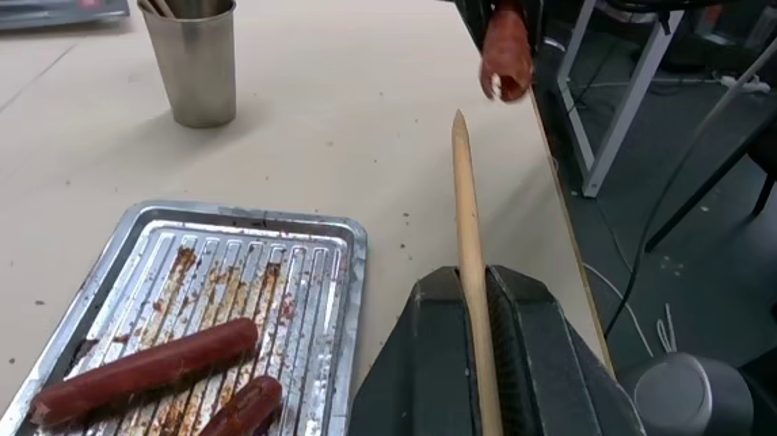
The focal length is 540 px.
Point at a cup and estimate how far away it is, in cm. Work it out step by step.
Location: (194, 42)
Edge pixels: (156, 56), (233, 56)
Size in pixels = 233 − 156 = 77 px
Real size ≈ 5.1 cm
Depth = focal length × real size ÷ size in pixels = 540 × 5.1 ÷ 77 = 35.8 cm
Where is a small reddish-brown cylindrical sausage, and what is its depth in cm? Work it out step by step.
Location: (155, 367)
Edge pixels: (137, 354), (150, 389)
Size in pixels = √((150 − 137)² + (389 − 354)²) = 37 px
Real size ≈ 1.7 cm
Depth = focal length × real size ÷ size in pixels = 540 × 1.7 ÷ 37 = 24.8 cm
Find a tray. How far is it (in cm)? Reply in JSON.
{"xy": [182, 268], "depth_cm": 29.8}
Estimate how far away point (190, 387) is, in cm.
24.3
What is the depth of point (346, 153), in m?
0.408
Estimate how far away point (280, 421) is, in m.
0.239
